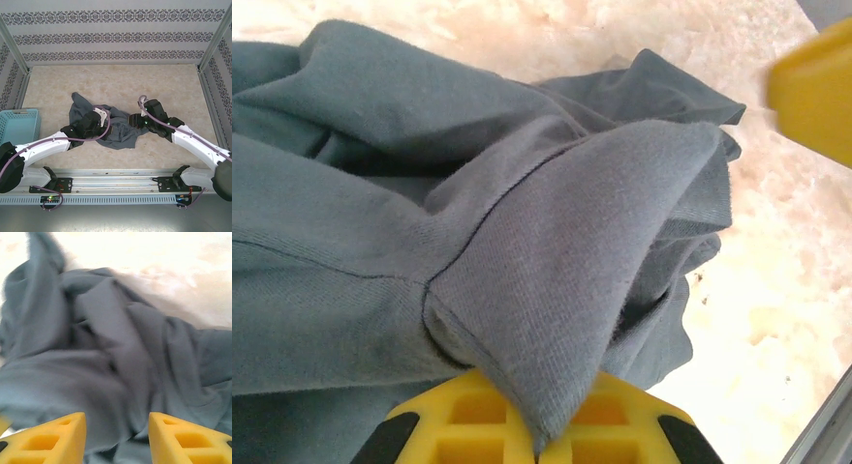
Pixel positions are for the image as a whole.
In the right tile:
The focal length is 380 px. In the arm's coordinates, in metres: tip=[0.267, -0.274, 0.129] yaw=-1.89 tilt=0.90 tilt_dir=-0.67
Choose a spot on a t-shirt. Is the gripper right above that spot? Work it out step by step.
T-shirt: pixel (551, 253)
Where the gripper would land: (449, 378)
Gap right in the image ≈ -0.013 m (measured in the arm's xy plane; from this camera angle, the point appears right of the landing spot)
Gap up in the image ≈ 0.019 m
Image right, in the arm's axes = (cos(yaw), sin(yaw)) = (cos(-1.89), sin(-1.89)) = (-0.314, -0.949)
Image up, in the arm's axes = (-sin(yaw), cos(yaw)) = (0.949, -0.314)
Move = gap right × image right + gap up × image up = -0.013 × (-0.314, -0.949) + 0.019 × (0.949, -0.314) = (0.022, 0.006) m
Target = tip + move = (0.267, -0.274) + (0.022, 0.006) = (0.289, -0.268) m
Length of the move = √(0.022² + 0.006²) = 0.023 m
Lined up (within 0.02 m)? 0.023 ≥ 0.02, so no
